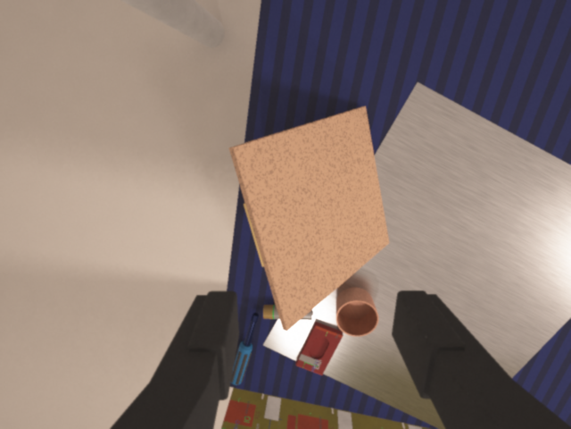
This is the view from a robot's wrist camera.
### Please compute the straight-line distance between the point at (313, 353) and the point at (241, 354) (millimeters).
101

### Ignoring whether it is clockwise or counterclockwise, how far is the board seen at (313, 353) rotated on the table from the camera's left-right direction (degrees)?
70

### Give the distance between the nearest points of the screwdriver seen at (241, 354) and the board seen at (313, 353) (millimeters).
65

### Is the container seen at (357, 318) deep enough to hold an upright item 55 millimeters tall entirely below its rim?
no

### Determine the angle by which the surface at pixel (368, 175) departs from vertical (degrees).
40

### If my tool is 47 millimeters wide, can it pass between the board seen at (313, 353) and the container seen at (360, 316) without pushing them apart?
no

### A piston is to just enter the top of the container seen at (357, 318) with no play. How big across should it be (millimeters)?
49

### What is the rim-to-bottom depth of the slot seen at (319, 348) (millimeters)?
4

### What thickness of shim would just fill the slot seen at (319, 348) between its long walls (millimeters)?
20

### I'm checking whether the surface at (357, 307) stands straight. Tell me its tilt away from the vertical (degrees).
90

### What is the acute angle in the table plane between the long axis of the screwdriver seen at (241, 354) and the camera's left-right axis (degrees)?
74

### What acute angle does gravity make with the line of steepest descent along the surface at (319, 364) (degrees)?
89

